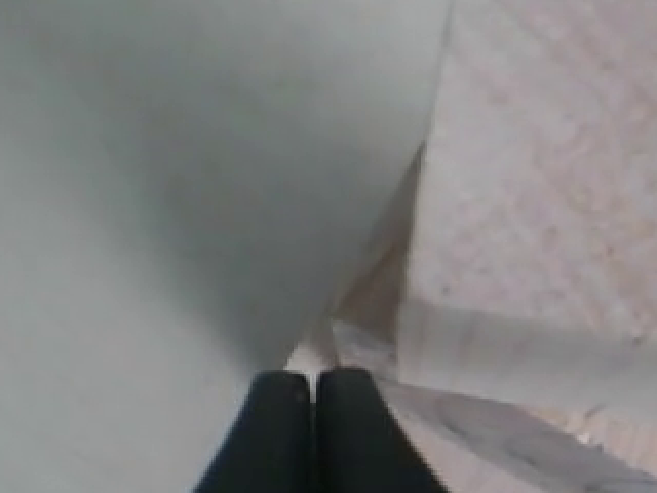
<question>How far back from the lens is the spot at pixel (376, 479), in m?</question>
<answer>about 0.092 m</answer>
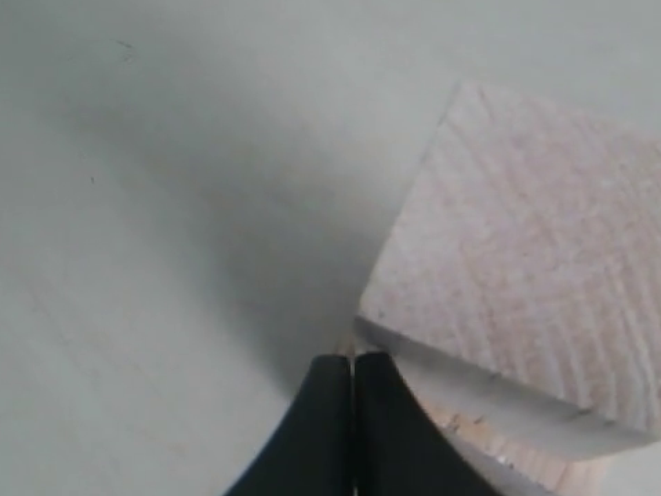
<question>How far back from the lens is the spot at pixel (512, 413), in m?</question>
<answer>about 0.124 m</answer>
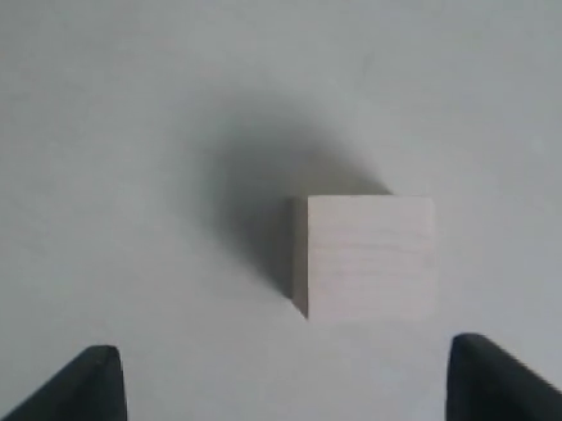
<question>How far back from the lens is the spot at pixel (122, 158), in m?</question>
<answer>about 0.224 m</answer>
